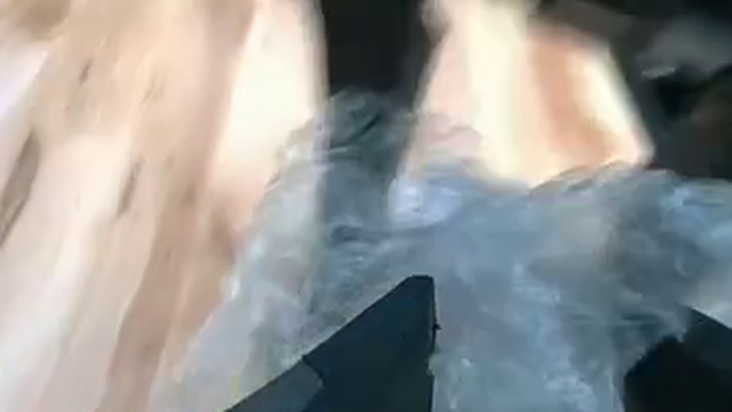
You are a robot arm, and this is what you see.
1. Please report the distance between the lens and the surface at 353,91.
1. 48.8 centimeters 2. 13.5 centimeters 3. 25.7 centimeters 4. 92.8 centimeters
2
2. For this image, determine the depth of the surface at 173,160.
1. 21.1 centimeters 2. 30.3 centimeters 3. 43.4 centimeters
2
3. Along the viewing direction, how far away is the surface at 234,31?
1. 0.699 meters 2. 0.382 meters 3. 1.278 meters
2
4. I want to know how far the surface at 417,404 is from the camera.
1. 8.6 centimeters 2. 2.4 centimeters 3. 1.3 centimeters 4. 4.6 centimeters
1
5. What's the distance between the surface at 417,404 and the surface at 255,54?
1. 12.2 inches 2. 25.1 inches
1
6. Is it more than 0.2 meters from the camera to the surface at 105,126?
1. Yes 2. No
1
